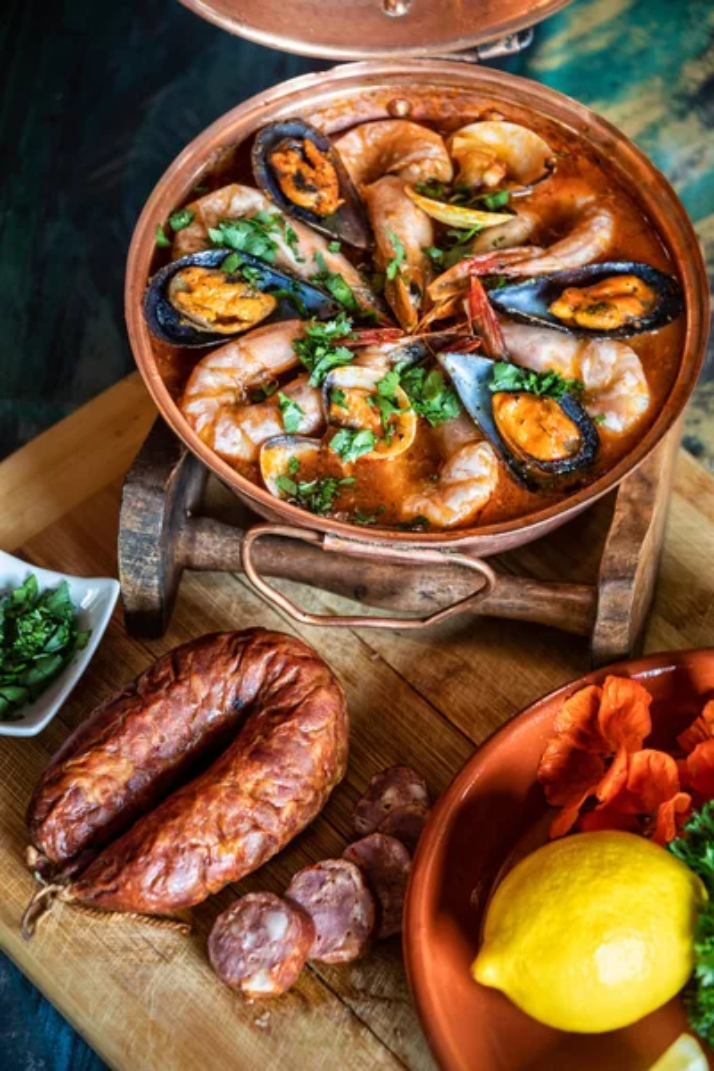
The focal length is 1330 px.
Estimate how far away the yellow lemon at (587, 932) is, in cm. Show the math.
Edge pixels: (473, 961), (693, 961)
True size ≈ 32.4 cm
Size in the image = 693 - 473 = 220 px
Distance = focal length * true size / size in the image = 1330 * 32.4 / 220 = 195.9 cm
